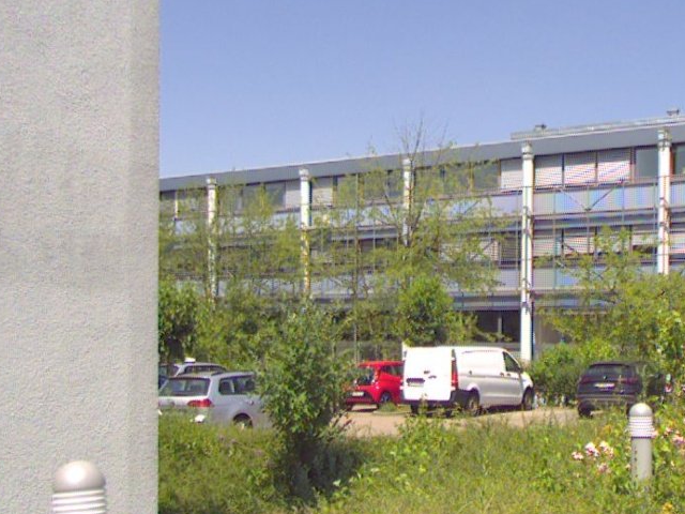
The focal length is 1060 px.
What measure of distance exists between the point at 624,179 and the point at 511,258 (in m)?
5.96

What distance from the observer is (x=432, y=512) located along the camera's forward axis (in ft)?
21.1

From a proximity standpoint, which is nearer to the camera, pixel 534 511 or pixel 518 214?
pixel 534 511

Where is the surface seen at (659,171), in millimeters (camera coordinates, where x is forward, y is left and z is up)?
(41709, -12512, 3209)

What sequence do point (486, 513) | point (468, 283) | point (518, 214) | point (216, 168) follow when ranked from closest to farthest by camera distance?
point (486, 513), point (468, 283), point (518, 214), point (216, 168)

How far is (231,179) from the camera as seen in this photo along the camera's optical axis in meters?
49.2

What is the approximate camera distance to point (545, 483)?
7.84 metres

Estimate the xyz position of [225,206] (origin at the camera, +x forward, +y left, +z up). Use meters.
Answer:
(47.16, 5.07, 2.10)

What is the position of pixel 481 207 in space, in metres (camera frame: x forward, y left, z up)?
(40.27, -5.28, 1.80)

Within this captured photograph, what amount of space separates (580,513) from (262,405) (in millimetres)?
9218

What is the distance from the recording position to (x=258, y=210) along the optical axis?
47.9 meters

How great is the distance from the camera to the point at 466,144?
47.4 metres

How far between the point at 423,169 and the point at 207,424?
23980 millimetres

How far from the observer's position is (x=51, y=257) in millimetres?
7982

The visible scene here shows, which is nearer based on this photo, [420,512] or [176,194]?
[420,512]

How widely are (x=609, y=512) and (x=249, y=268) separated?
4592 centimetres

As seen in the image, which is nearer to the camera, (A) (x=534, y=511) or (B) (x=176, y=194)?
(A) (x=534, y=511)

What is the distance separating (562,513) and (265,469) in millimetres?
9700

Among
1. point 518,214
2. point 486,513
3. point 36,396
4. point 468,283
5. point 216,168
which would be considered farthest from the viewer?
point 216,168

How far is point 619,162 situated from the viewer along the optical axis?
43.7 meters

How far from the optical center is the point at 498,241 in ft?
153

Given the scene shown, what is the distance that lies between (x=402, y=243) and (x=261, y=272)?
461 inches

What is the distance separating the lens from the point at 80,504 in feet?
26.5
